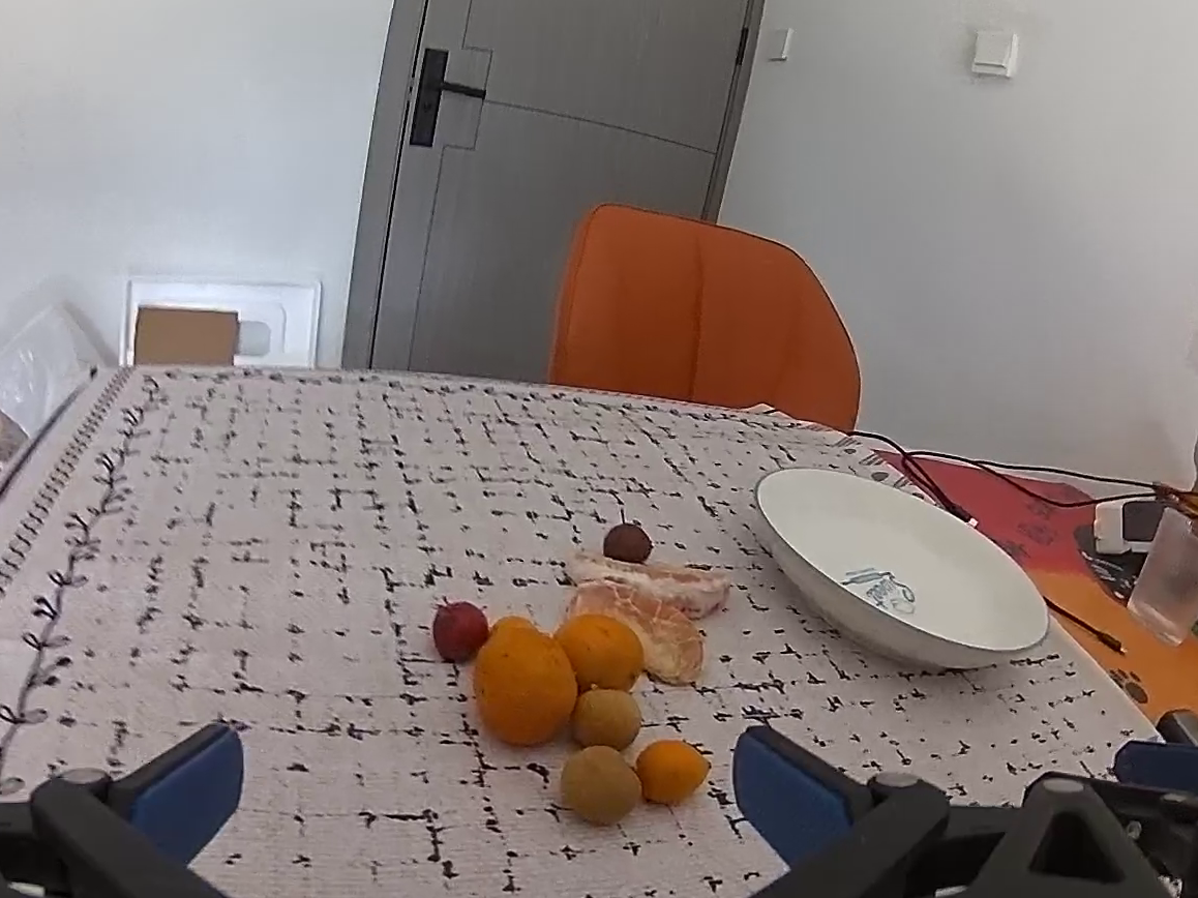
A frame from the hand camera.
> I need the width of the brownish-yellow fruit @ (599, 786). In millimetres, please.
Roughly 25 millimetres
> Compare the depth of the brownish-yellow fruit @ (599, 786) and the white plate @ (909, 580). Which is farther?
The white plate
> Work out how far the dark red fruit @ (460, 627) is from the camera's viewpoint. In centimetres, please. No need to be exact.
Roughly 32 centimetres
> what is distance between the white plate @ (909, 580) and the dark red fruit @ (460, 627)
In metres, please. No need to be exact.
Roughly 0.32 metres
